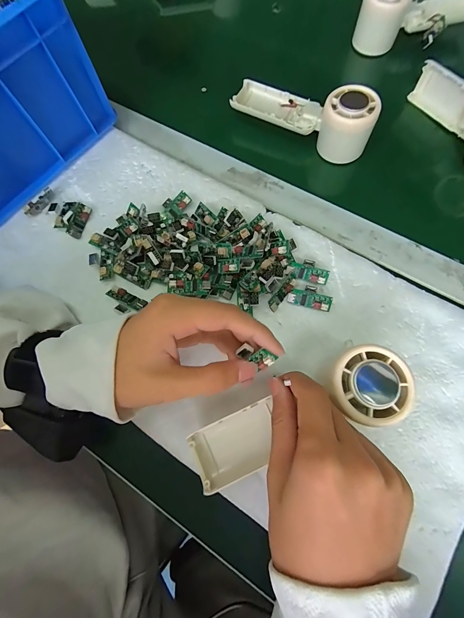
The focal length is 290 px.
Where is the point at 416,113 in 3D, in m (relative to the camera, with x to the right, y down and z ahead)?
(0.232, -0.247, 0.360)

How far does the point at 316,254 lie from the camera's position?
0.285 m

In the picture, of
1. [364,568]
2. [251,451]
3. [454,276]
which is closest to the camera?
[364,568]

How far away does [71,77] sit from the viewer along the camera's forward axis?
29.1 cm

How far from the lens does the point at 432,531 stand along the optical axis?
0.705 feet

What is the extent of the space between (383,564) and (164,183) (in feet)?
1.170

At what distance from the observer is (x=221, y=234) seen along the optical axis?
11.28 inches

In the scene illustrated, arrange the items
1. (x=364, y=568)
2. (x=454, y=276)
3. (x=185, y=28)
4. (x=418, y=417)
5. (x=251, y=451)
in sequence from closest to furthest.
(x=364, y=568)
(x=251, y=451)
(x=418, y=417)
(x=454, y=276)
(x=185, y=28)

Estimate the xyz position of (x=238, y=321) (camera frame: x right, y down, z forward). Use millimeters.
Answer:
(4, 9, 192)

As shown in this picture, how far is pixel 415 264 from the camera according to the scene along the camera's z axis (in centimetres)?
29.0

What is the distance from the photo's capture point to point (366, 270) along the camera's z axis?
11.11 inches

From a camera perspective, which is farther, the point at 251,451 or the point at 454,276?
the point at 454,276

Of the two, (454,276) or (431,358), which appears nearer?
(431,358)

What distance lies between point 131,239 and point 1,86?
163 mm

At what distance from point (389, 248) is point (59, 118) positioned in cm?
37.5

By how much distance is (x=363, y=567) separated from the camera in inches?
5.57

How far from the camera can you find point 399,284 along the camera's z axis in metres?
0.277

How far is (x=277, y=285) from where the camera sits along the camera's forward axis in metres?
0.270

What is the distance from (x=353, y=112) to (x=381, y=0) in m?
0.197

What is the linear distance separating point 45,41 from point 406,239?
38.7 cm

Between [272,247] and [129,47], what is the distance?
0.551 meters

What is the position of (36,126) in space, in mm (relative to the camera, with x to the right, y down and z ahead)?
(-199, -186, 291)

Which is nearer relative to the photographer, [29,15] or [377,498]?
[377,498]
